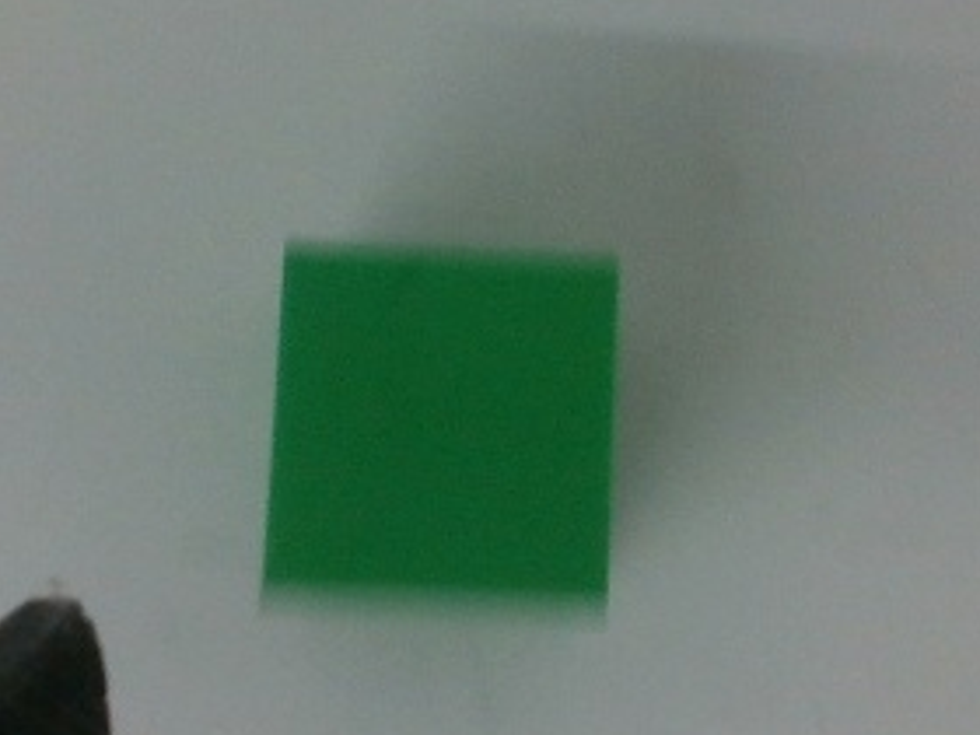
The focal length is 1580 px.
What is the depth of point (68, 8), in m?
0.279
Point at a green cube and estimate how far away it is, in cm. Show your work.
Location: (446, 344)
Edge pixels: (435, 587), (448, 251)
Span in the image = sqrt((448 - 435)^2 + (587 - 251)^2) = 336 px
True span ≈ 4.9 cm
Distance from the camera = focal length * true span / span in the image = 1580 * 4.9 / 336 = 23.0 cm
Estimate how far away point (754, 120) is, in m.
0.283
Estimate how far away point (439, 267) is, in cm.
23.3
